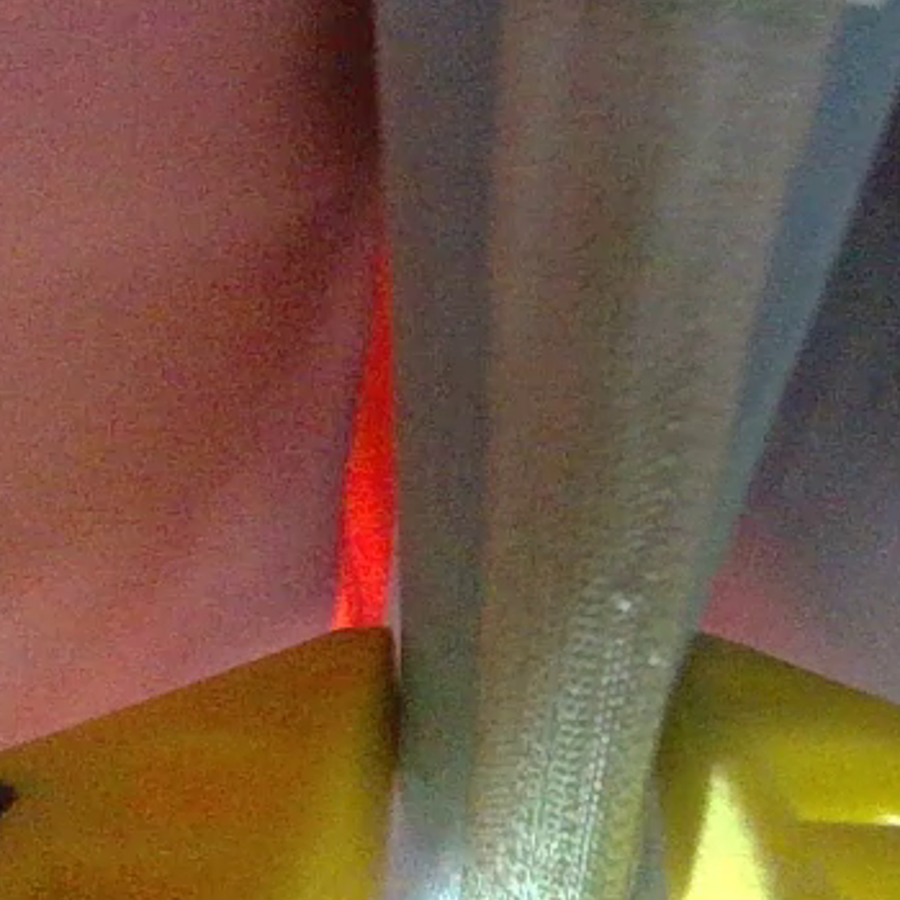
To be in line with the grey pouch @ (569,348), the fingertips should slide 0.1 inches to the right.
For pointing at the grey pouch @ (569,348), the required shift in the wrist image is up.
